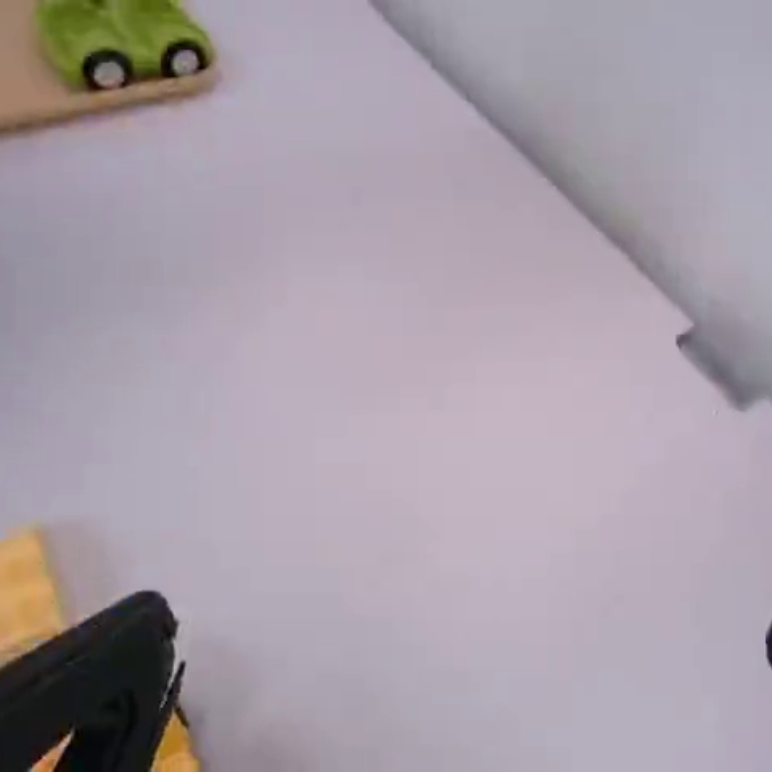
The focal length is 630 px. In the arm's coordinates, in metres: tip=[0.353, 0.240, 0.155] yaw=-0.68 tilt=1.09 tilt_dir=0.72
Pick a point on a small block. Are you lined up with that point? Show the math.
Small block: pixel (4, 597)
Where the gripper would land, going straight down: (334, 752)
Offset right in the image ~ -0.128 m
Offset up in the image ~ 0.045 m
Image right, in the arm's axes = (cos(yaw), sin(yaw)) = (cos(-0.68), sin(-0.68)) = (0.778, -0.629)
Image up, in the arm's axes = (-sin(yaw), cos(yaw)) = (0.629, 0.778)
Move = offset right * image right + offset up * image up = -0.128 * (0.778, -0.629) + 0.045 * (0.629, 0.778) = (-0.071, 0.116) m
Goal = tip + move = (0.353, 0.240) + (-0.071, 0.116) = (0.282, 0.356) m
Distance to move = sqrt((-0.071)**2 + 0.116**2) = 0.136 m
Lined up (within 0.02 m)? 0.136 >= 0.02, so no
